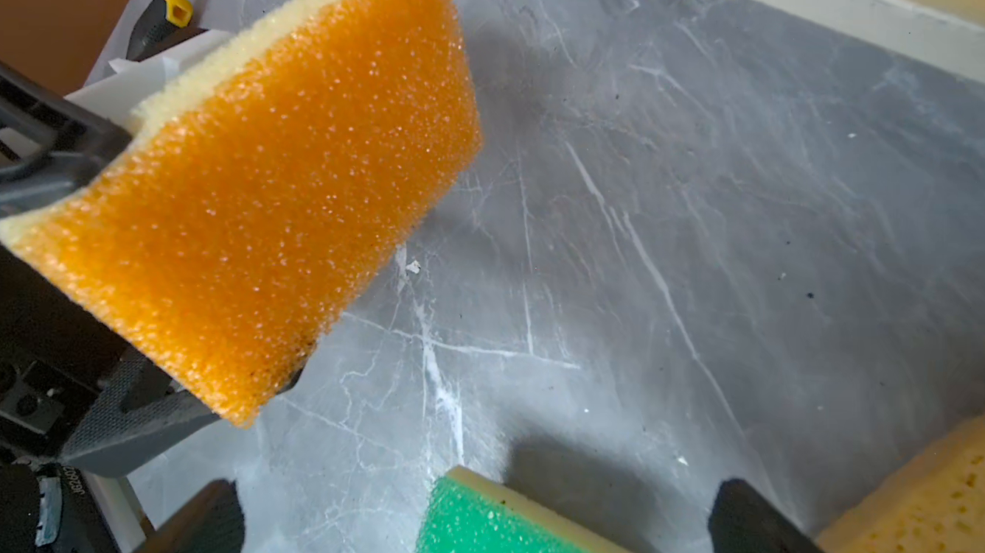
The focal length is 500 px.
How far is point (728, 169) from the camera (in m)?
0.190
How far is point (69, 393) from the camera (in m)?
0.157
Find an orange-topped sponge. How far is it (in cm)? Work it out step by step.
Pixel: (290, 157)
Endpoints: (191, 68), (399, 243)
Apparent size = sqrt((399 - 191)^2 + (243 - 68)^2) = 272 px
True size ≈ 6.5 cm
Distance from the camera = focal length * true size / apparent size = 500 * 6.5 / 272 = 11.9 cm
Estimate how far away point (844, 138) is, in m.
0.175
